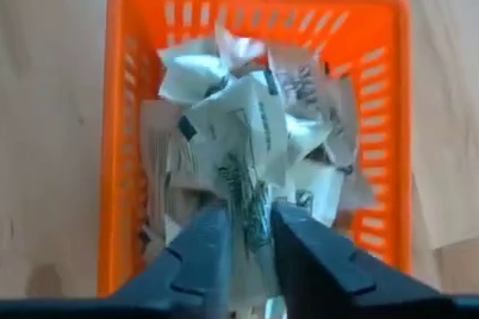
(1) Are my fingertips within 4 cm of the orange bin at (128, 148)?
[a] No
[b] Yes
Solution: a
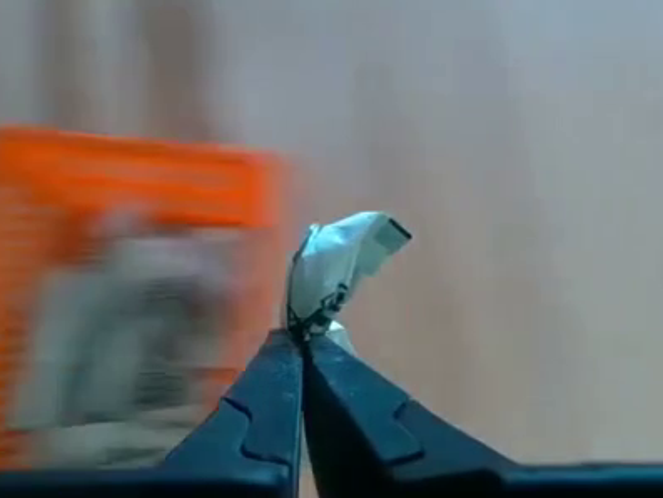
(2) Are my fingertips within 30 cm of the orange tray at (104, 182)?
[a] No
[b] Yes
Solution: b
